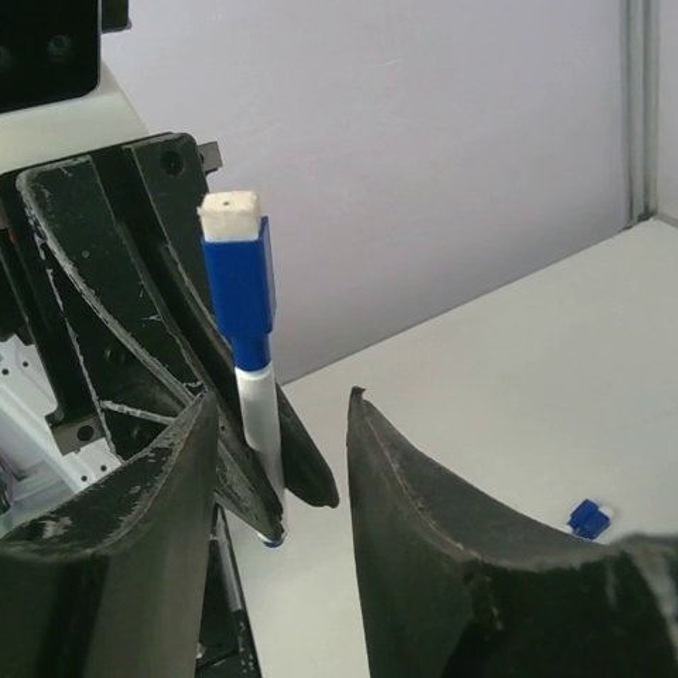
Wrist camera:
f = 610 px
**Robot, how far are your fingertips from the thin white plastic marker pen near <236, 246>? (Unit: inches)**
1.8 inches

